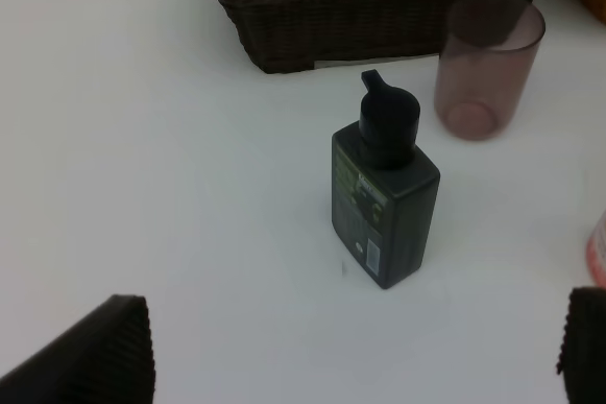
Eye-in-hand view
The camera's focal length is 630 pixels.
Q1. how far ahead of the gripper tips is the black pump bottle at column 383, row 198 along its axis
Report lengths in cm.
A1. ~20.2 cm

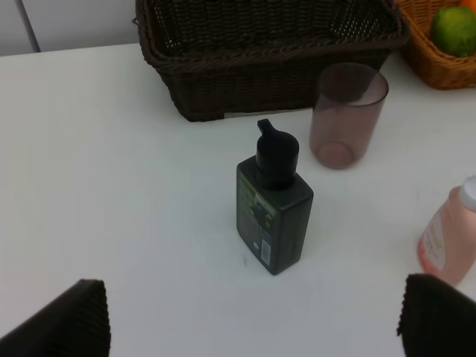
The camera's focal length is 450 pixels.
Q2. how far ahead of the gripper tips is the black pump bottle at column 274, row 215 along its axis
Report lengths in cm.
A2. ~20.3 cm

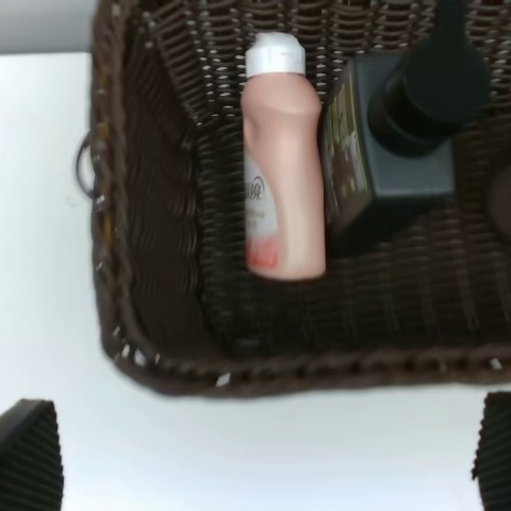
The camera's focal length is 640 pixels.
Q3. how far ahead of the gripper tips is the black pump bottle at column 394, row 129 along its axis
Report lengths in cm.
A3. ~12.5 cm

